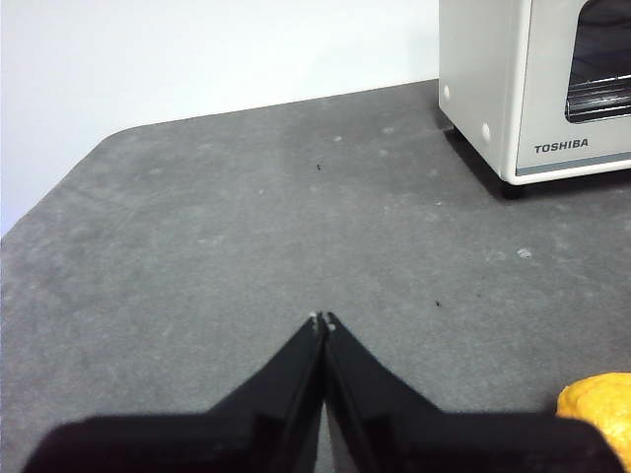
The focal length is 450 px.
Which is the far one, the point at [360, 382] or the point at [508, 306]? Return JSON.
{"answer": "point at [508, 306]"}
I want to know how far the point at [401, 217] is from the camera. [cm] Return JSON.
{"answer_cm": 40.0}
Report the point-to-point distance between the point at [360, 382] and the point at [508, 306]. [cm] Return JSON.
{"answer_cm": 23.3}
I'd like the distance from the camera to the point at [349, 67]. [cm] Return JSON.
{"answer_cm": 71.8}
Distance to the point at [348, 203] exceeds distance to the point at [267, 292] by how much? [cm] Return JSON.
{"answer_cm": 9.6}
